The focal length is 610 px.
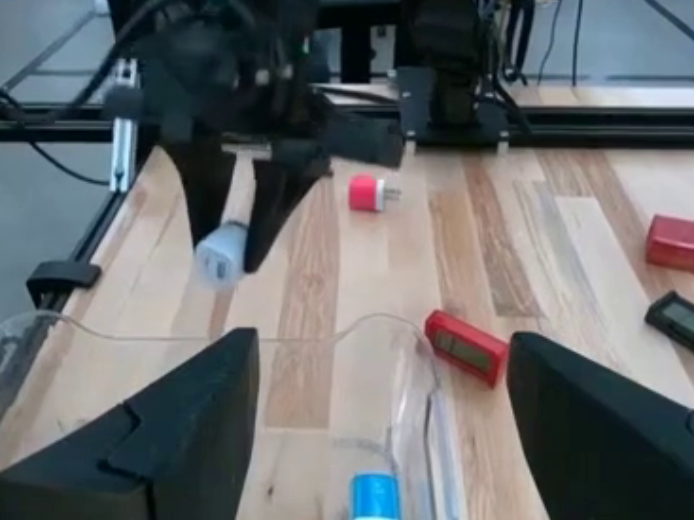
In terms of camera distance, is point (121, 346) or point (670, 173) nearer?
point (121, 346)

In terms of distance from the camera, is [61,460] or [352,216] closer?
[61,460]

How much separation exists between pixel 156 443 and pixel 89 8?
4371 mm

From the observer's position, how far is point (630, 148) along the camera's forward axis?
73.7cm

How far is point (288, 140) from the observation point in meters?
0.334

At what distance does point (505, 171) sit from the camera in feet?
2.278

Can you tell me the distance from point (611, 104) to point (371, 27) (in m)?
0.462

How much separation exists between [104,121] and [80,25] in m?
3.316

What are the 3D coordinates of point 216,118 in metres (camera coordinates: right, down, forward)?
(-0.068, -0.073, 0.314)

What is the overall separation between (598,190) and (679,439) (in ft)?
2.115

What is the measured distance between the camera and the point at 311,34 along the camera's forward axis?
34.8 centimetres

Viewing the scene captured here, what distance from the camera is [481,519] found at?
37.4 centimetres

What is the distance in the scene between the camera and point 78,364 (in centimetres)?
46.8

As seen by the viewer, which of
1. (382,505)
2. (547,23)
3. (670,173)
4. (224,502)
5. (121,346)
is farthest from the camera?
(547,23)

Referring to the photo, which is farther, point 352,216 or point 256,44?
point 352,216

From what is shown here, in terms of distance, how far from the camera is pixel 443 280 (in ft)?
1.795

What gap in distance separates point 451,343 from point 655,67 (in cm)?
330.6

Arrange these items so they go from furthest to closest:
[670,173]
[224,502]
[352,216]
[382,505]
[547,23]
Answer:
1. [547,23]
2. [670,173]
3. [352,216]
4. [382,505]
5. [224,502]

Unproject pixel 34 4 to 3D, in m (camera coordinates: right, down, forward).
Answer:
(-2.024, -1.655, 3.862)

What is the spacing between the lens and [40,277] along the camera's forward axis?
538 mm

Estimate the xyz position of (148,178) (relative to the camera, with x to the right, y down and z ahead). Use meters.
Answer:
(-0.225, -0.092, 0.684)

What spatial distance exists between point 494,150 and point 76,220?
1.745 meters

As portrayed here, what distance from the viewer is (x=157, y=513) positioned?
6.1 cm
